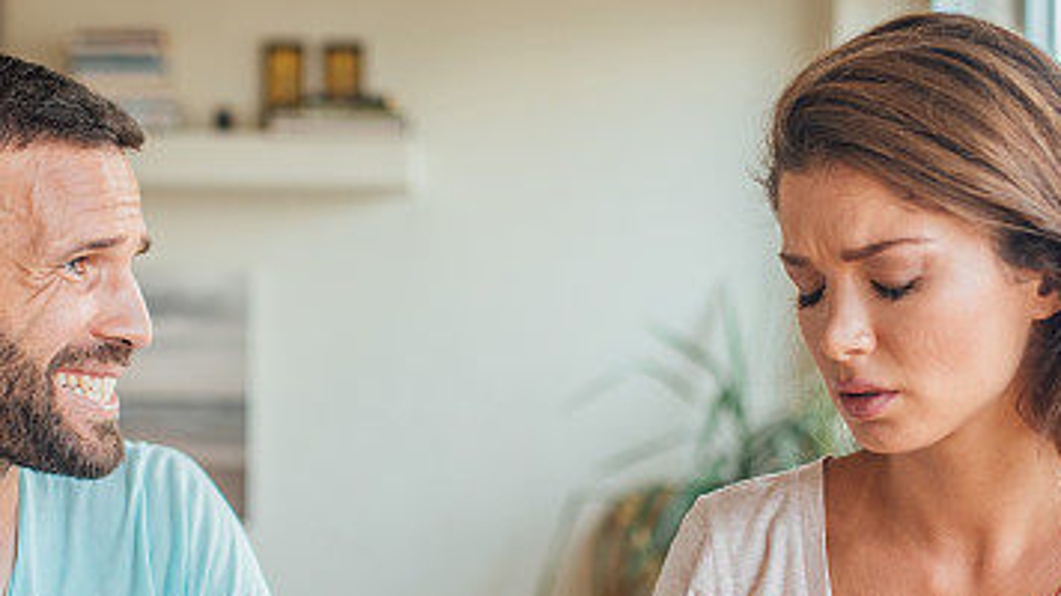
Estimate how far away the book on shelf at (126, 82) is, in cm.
443.8
